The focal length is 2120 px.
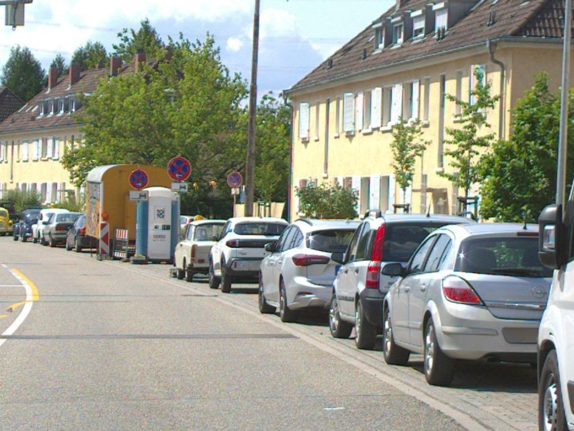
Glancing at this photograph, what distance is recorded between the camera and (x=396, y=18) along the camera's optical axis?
7449 cm

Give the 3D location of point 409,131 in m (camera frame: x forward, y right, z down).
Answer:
(69.34, 3.99, -2.72)

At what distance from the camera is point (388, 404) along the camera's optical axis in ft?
53.2

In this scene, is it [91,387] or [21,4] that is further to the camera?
[21,4]

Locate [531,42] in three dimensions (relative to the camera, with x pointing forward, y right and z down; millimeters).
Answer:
(56592, 6461, -4557)

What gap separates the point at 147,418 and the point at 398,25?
61.7 metres

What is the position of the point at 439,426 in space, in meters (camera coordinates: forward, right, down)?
(14.87, 1.07, 1.47)

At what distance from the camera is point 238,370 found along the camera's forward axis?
19850 mm

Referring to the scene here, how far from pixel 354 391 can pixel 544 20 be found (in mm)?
40398

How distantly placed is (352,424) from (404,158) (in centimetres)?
5560

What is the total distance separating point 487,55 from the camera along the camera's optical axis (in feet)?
200

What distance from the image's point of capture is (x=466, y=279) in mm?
18538

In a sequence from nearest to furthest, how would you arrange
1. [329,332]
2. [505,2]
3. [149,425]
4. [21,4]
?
1. [149,425]
2. [329,332]
3. [21,4]
4. [505,2]

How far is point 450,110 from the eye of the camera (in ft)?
212

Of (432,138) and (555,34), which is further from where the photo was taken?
(432,138)

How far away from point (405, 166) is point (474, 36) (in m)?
7.68

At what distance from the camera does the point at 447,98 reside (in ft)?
215

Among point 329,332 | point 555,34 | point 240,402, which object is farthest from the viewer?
point 555,34

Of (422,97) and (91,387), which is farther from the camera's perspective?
(422,97)

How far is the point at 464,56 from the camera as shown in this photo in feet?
206

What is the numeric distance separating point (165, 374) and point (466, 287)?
2947 millimetres

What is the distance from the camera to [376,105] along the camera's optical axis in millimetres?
74034

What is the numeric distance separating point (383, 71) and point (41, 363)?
52.9 m
